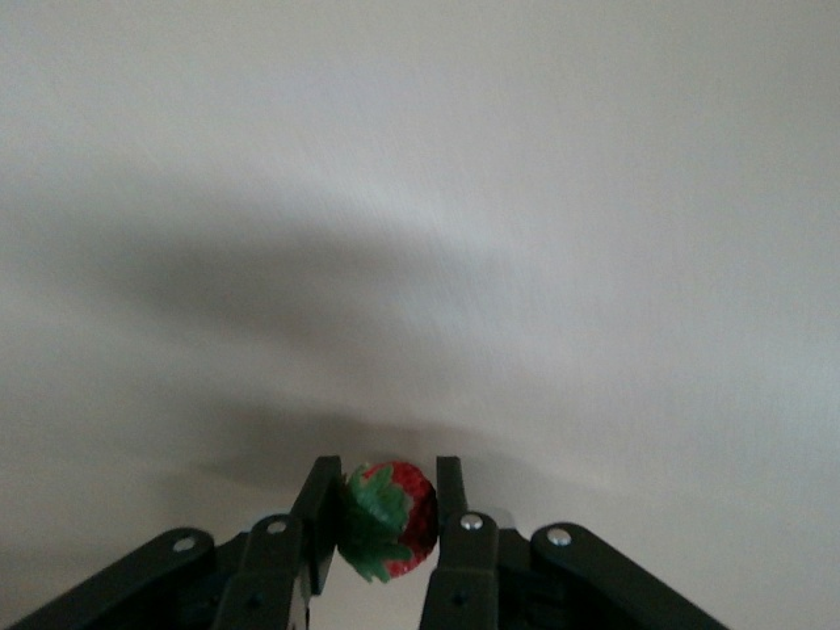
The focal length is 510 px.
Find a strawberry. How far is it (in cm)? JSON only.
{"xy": [386, 519], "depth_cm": 13.8}
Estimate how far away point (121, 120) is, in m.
0.156
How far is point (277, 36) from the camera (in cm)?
16.0
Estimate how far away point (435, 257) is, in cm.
17.4
